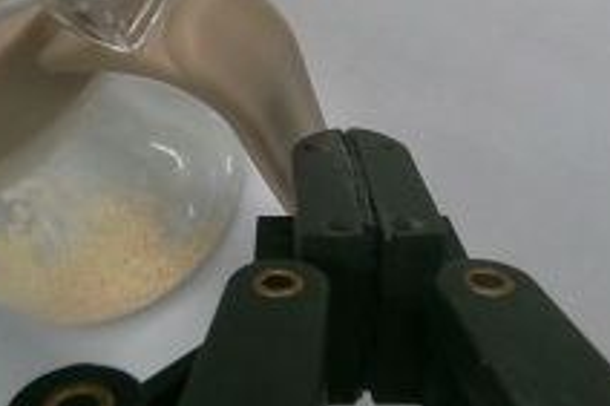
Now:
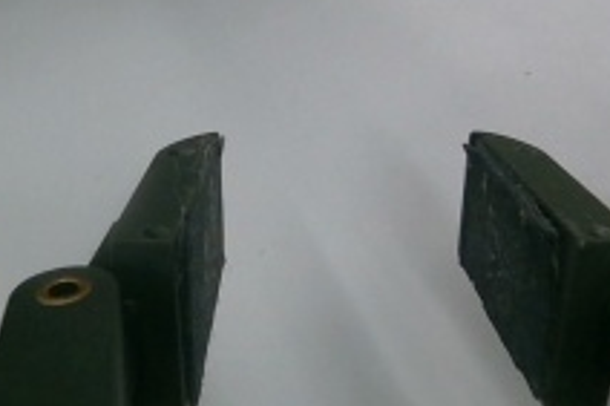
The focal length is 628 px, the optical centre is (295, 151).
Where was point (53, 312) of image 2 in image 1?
on the gripper
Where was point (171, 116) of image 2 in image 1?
out of view
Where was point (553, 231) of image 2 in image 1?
on the gripper
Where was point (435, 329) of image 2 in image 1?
out of view
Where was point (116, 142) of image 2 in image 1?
out of view
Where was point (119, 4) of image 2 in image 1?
out of view
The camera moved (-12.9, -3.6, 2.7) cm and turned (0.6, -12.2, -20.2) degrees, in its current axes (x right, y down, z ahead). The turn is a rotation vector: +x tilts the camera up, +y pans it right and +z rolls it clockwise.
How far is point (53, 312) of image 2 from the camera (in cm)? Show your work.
In image 1: it moves with the camera, so can't triangulate
Depth ≈ 6.6 cm
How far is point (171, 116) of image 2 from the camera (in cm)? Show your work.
In image 1: out of view, so can't triangulate
Depth ≈ 22.1 cm
